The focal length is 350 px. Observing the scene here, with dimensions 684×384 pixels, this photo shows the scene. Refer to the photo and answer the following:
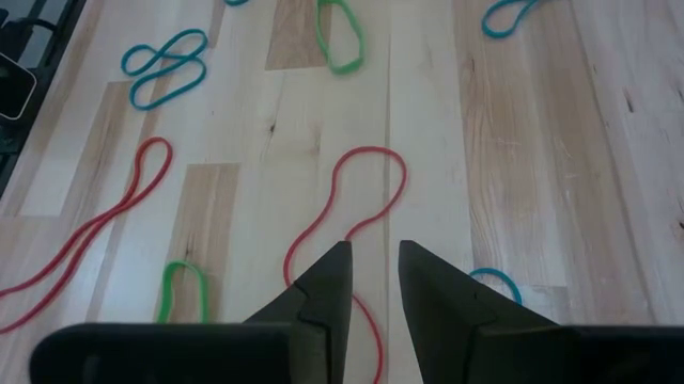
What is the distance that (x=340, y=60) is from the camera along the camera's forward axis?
0.24m

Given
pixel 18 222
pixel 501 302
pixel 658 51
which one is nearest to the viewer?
pixel 501 302

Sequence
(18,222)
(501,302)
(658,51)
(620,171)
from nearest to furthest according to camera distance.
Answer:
(501,302)
(620,171)
(658,51)
(18,222)

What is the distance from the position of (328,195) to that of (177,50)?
0.583ft

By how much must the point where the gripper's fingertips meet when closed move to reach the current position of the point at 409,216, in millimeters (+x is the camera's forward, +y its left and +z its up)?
(85, -26, 6)

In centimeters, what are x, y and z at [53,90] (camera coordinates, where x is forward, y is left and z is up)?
(27.6, 23.2, 8.3)

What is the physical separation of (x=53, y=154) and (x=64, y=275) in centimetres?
9.6

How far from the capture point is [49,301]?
210mm

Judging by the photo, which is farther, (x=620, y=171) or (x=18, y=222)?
(x=18, y=222)

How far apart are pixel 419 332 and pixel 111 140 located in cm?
25.6

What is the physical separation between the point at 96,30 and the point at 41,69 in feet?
0.18

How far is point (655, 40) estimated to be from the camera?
21.1 centimetres

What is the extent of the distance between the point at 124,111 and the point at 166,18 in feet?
0.30

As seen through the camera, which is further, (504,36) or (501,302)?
(504,36)

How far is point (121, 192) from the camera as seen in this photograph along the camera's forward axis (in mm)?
231

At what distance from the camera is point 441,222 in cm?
19.1

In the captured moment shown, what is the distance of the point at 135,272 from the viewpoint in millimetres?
208

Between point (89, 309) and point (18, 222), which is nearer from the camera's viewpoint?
point (89, 309)

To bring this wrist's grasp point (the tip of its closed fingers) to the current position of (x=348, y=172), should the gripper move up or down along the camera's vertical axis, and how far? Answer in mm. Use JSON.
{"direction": "up", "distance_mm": 32}

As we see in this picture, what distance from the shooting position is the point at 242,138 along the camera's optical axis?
0.23 meters

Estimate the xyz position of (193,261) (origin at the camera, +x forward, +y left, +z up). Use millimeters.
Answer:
(205, 88, -40)

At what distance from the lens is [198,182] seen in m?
0.22

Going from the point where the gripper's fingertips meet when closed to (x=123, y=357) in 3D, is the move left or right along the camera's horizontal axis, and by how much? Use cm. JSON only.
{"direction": "left", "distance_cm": 3.4}

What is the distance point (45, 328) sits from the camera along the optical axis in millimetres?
204

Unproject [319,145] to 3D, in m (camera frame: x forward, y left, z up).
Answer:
(0.220, 0.015, 0.031)

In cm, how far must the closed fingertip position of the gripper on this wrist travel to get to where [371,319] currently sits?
8.3

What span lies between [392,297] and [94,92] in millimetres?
272
